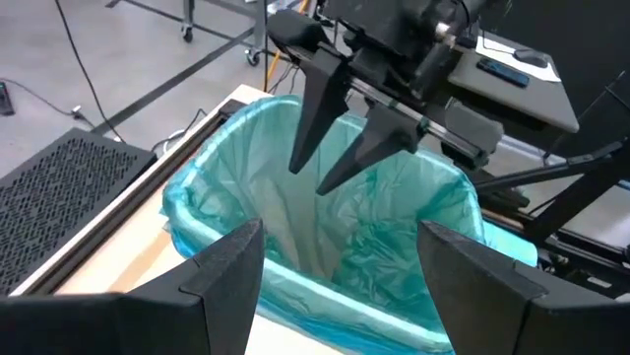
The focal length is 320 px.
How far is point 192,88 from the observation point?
2.067 m

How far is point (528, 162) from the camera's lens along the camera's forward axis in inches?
94.12

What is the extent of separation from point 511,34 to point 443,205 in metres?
2.269

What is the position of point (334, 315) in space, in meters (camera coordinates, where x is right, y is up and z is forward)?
(0.010, -0.082, 0.194)

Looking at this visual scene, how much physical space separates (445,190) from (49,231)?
2.547 feet

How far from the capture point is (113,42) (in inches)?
87.90

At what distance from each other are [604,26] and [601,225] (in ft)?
4.048

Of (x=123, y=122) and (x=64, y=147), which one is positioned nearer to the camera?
(x=64, y=147)

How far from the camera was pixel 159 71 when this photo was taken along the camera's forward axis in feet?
6.943

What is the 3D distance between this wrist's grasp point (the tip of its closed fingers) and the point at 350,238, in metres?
0.251

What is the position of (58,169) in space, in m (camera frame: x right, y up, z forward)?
(-0.632, 0.028, 0.770)

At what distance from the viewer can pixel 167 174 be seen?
1.904 ft

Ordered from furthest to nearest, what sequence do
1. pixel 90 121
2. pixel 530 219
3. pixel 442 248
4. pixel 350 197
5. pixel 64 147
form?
pixel 90 121 → pixel 64 147 → pixel 530 219 → pixel 350 197 → pixel 442 248

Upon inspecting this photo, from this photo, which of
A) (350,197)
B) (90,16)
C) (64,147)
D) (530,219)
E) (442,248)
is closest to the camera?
(442,248)

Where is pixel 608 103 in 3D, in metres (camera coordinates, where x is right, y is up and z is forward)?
(1.892, 0.503, 2.048)

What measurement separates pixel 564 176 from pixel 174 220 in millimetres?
647

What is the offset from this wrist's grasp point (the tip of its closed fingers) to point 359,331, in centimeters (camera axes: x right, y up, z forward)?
(1.6, -7.3, 8.5)

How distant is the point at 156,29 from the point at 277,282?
2909mm

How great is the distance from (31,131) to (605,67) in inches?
127.90

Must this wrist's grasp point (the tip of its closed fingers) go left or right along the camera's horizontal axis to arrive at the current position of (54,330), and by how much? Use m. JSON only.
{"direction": "left", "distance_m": 0.039}

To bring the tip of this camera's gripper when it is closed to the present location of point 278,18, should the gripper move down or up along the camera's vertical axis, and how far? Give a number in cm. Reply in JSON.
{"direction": "up", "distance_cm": 13.9}

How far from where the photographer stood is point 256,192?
1.037ft

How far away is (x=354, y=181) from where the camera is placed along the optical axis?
13.11 inches

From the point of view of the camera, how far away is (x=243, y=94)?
2.683 feet

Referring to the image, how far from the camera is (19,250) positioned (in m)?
0.619

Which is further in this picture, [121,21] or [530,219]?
[121,21]
